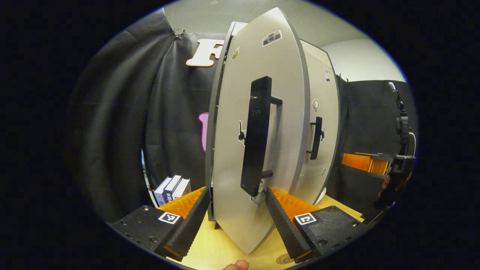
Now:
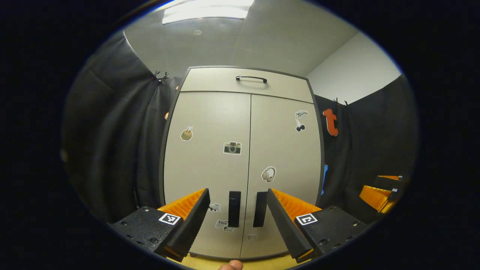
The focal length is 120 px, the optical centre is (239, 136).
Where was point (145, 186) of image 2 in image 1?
[156, 141]
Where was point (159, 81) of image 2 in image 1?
[176, 37]
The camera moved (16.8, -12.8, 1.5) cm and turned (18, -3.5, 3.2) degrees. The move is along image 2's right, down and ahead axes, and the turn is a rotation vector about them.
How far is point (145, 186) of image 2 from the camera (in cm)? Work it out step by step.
Same point in image 1: (156, 141)
Lens distortion: too large to triangulate
Depth by eye ≈ 50.2 cm
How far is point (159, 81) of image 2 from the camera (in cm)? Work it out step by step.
Same point in image 1: (176, 37)
Lens distortion: too large to triangulate
Depth by eye ≈ 72.5 cm
